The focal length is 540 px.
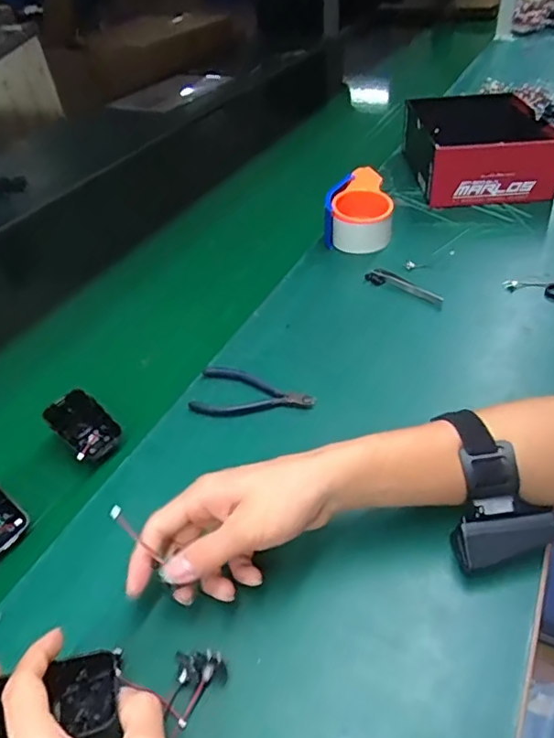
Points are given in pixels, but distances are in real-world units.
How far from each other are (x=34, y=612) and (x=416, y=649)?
0.881 feet

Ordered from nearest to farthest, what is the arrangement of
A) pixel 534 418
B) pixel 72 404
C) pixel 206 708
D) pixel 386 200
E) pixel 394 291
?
1. pixel 206 708
2. pixel 534 418
3. pixel 72 404
4. pixel 394 291
5. pixel 386 200

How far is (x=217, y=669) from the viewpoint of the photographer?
1.153 ft

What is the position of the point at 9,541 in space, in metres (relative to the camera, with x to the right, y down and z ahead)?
(-0.210, 0.136, 0.440)

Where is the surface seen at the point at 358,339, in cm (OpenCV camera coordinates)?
(9.0, -3.2, 59.2)

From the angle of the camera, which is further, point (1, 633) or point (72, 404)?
point (72, 404)

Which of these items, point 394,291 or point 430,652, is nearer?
point 430,652

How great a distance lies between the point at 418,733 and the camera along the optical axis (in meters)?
0.325

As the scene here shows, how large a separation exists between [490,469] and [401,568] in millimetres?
97

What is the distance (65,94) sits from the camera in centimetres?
187.8

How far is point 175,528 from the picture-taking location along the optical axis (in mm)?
367

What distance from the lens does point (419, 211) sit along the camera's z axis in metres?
0.805

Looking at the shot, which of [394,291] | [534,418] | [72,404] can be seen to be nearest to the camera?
[534,418]

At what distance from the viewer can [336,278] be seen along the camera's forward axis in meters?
0.651

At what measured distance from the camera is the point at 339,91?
174.4 cm

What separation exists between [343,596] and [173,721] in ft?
0.425

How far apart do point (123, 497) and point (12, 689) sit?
176 mm

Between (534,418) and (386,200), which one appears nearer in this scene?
(534,418)

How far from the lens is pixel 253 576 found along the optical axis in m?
0.370

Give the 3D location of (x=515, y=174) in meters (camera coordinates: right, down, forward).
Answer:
(0.358, -0.293, 0.793)

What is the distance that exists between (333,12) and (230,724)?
1.736m

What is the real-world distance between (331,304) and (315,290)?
27 mm

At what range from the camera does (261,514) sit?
1.132 ft
